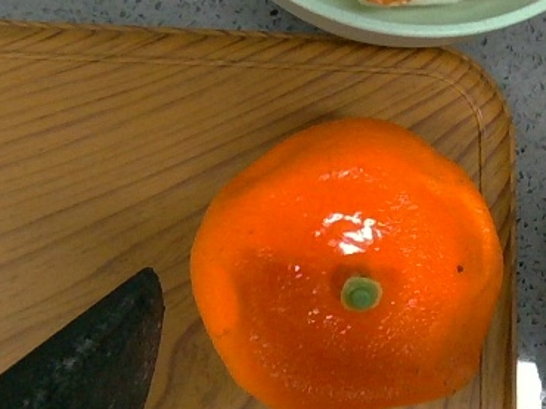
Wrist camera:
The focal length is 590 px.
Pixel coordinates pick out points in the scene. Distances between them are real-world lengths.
The spot at pixel [202, 138] lies at a distance from the spot at pixel [167, 114] of about 1.3 cm.
In the real scene, the spot at pixel [124, 15] and the spot at pixel [74, 46] are separated by 2.2 cm, point to point.
Between the spot at pixel [379, 98] and the spot at pixel [368, 216], the nearer to the camera turns out to be the spot at pixel [368, 216].
The camera is separated from the spot at pixel [74, 46] by 18.8 cm.
The actual distance between the spot at pixel [368, 216] and the spot at pixel [379, 98] is close to 7.3 cm.
In camera coordinates, the spot at pixel [167, 114] has a depth of 18.4 cm.
